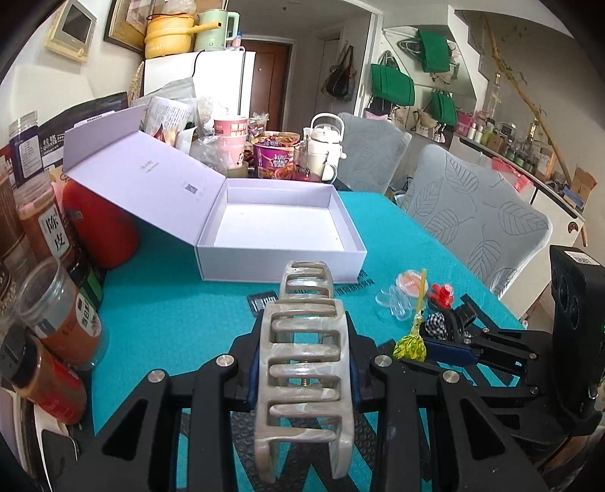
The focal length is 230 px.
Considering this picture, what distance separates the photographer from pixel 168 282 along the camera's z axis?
0.933 feet

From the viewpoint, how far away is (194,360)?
0.210 meters

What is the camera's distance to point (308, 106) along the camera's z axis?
2.844 m

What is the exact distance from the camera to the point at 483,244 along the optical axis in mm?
454

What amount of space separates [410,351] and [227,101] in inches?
44.36

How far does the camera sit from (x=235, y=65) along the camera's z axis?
746 mm

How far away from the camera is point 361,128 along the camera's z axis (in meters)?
0.885

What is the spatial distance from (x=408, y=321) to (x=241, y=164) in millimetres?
514

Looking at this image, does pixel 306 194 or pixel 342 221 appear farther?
pixel 306 194

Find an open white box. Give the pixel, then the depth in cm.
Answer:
[280, 223], 42.5 cm

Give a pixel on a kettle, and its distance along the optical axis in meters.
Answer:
(324, 147), 0.583 meters

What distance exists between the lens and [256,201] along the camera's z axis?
1.534 ft

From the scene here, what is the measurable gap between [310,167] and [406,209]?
0.315m

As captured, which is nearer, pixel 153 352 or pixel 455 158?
pixel 153 352

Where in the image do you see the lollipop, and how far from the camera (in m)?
[409,345], 0.148 m

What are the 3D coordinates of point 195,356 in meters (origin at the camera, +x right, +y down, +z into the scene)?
(-0.114, 0.107, 0.214)

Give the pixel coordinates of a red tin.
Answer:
(99,223)

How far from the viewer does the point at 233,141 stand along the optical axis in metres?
0.481

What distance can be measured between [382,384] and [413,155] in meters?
2.454

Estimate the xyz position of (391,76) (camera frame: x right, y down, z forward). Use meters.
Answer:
(0.753, -1.502, 1.398)
